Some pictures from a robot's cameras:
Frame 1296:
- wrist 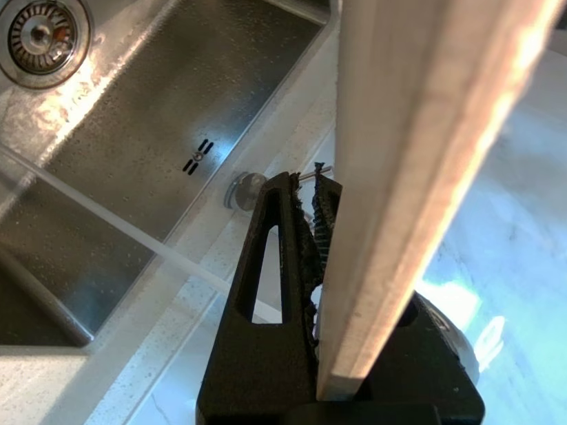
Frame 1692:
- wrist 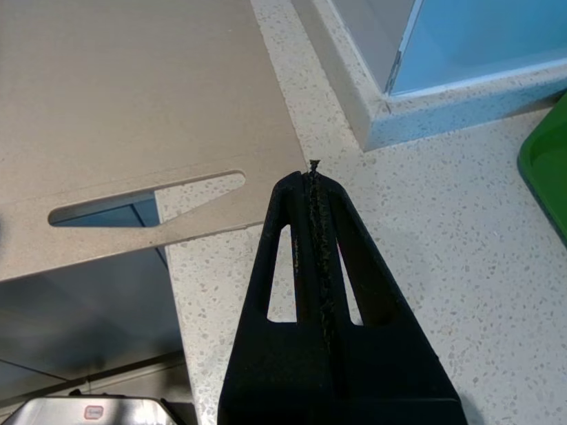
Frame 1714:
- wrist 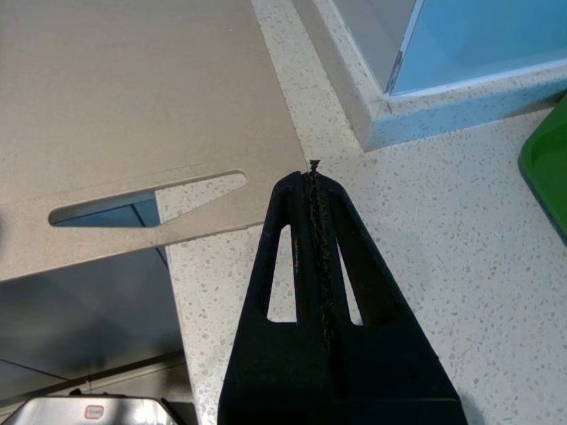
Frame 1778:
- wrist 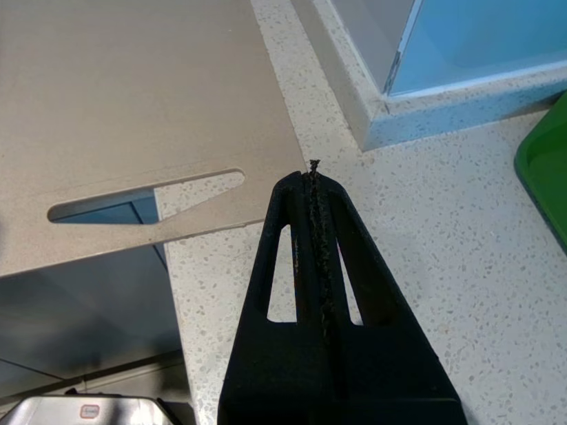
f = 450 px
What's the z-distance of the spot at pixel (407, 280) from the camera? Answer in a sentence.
The spot at pixel (407, 280) sits about 32.2cm away.

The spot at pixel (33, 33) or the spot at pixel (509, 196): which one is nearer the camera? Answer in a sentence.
It's the spot at pixel (509, 196).

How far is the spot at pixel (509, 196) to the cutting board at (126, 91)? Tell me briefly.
About 33.5cm, straight-line.

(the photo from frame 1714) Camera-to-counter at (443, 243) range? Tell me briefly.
About 33.5cm from the camera.

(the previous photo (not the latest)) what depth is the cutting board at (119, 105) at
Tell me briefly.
Maybe 38.0cm.

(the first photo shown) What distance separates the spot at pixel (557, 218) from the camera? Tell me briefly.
62.7cm from the camera.

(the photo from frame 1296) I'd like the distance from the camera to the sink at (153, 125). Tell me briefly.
56.2cm.

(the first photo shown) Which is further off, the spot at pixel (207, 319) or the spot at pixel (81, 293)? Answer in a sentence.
The spot at pixel (207, 319) is farther.

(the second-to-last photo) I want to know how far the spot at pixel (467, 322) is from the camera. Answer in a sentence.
That's 30.7cm.

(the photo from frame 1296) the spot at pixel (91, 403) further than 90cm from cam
no

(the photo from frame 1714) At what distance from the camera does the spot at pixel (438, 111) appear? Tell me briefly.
Roughly 35.3cm.

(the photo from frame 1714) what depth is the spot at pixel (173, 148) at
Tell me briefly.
36.2cm or so.

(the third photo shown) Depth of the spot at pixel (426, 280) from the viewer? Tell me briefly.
32.1cm or so.

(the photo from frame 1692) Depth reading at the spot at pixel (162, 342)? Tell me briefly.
Roughly 95.7cm.

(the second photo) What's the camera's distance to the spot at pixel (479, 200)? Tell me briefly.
Roughly 35.5cm.

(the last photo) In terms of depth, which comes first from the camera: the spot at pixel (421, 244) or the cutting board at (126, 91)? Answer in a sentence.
Pretty sure it's the spot at pixel (421, 244).

